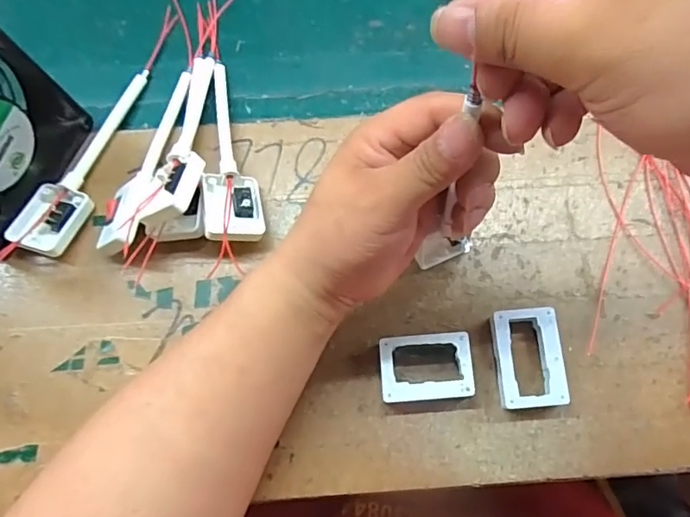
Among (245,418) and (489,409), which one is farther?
(489,409)

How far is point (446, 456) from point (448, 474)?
0.011m

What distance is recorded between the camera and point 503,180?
1.165ft

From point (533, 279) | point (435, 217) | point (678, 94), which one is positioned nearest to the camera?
point (678, 94)

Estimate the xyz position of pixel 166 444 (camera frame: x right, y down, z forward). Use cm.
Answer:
(-8.5, 9.0, 25.4)

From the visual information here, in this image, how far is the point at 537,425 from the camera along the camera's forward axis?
30.6cm

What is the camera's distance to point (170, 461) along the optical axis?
0.253 m

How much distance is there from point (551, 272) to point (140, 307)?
27.9cm

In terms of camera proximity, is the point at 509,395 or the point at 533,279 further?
the point at 533,279

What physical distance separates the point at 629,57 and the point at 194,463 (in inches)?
9.84

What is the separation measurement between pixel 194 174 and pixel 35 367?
6.34 inches

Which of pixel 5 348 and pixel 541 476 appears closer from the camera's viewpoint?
pixel 541 476

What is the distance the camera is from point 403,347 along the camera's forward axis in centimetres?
31.7

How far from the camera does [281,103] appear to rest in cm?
39.8

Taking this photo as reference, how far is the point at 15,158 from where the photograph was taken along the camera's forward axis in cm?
35.1

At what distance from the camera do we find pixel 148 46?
16.64 inches

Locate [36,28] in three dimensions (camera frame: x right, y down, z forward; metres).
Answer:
(-0.243, -0.183, 0.435)

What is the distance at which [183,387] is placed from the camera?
263 millimetres

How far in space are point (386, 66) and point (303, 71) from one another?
0.214 ft

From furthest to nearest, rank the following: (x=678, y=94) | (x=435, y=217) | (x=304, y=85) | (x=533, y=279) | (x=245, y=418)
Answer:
(x=304, y=85), (x=533, y=279), (x=435, y=217), (x=245, y=418), (x=678, y=94)

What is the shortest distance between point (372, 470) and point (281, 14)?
35.4 cm

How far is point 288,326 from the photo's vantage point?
0.265 m

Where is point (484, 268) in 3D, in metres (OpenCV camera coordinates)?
(0.096, 0.007, 0.340)
